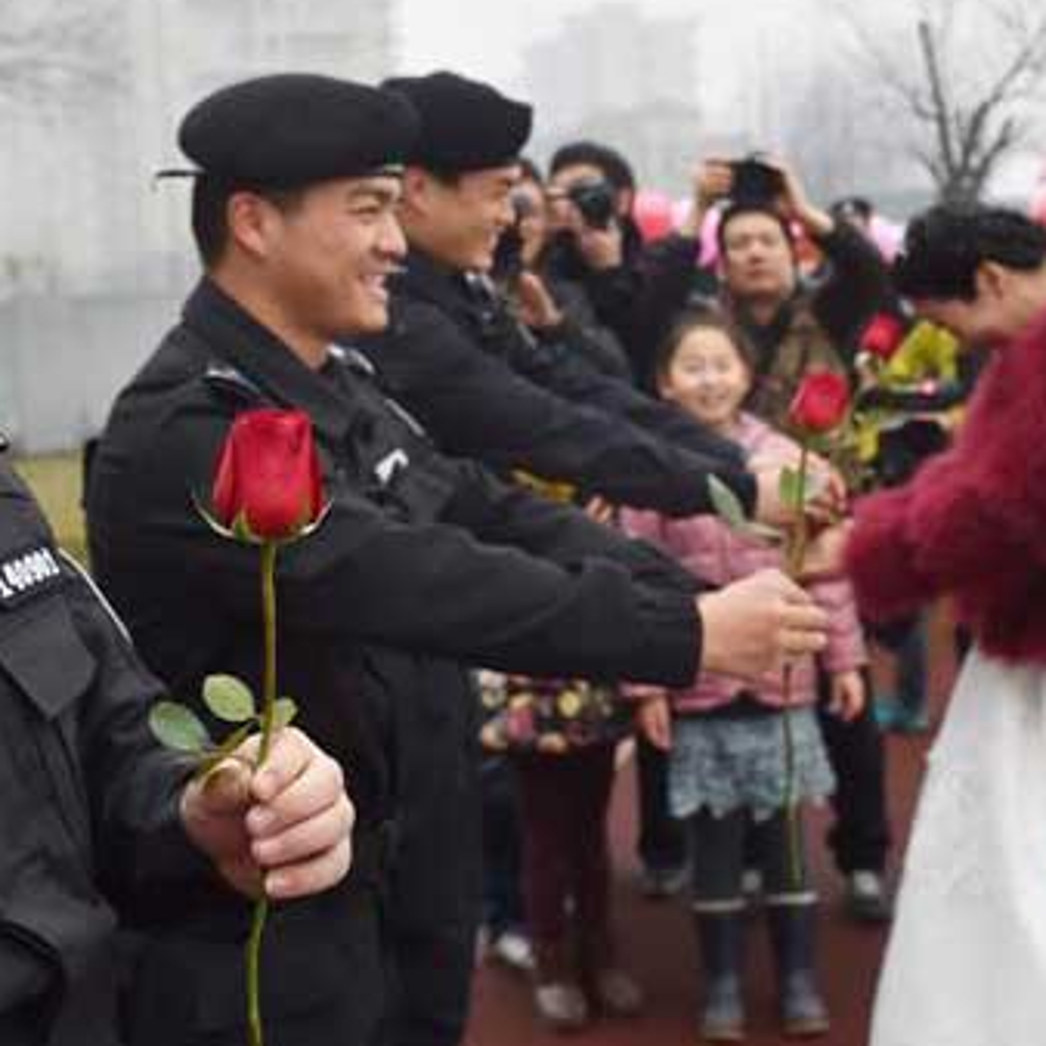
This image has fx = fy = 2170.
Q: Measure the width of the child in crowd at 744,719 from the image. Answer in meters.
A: I'd say 0.387 m.
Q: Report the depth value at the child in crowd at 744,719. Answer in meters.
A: Roughly 3.614 m from the viewpoint.
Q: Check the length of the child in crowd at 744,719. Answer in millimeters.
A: Probably 1212 mm.
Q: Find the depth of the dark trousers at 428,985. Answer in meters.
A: About 2.839 m.
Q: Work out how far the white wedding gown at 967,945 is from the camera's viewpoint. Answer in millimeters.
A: It's 2825 mm away.
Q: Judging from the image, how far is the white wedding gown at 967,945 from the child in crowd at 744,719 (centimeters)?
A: I get 85.7 cm.
